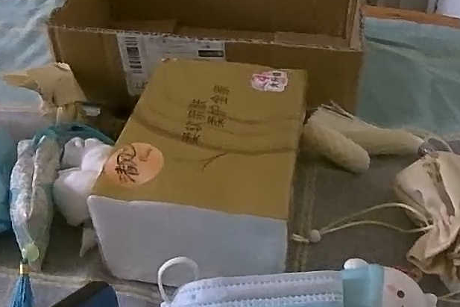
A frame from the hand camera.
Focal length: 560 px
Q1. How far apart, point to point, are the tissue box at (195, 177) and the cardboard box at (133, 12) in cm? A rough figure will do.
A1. 29 centimetres

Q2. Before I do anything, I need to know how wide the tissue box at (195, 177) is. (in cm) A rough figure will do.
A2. The tissue box at (195, 177): about 9 centimetres.

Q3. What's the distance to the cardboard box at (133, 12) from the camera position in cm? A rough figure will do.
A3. I'd estimate 49 centimetres.

